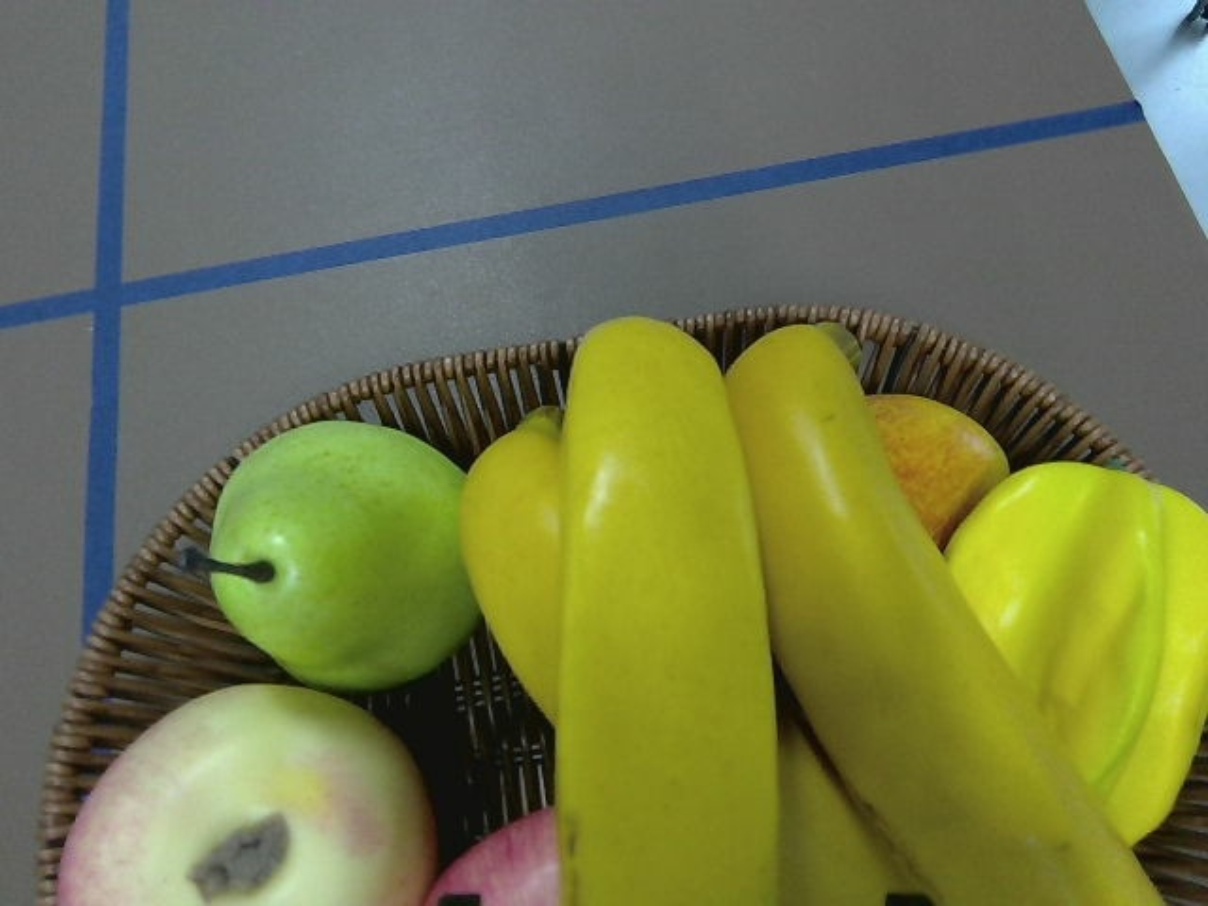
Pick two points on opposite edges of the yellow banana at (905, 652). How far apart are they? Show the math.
Actual size ~ 3.7 cm
Edges: (806, 711), (972, 614)
Size in the image = sqrt((972 - 806)**2 + (711 - 614)**2) = 192 px
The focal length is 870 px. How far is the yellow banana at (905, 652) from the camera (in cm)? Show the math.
Depth = focal length * actual size / size in the image = 870 * 3.7 / 192 = 16.8 cm
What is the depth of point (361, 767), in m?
0.19
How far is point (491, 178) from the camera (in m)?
0.34
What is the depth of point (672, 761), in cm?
13.9
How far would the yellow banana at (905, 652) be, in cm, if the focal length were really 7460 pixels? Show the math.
Depth = focal length * actual size / size in the image = 7460 * 3.7 / 192 = 143.8 cm
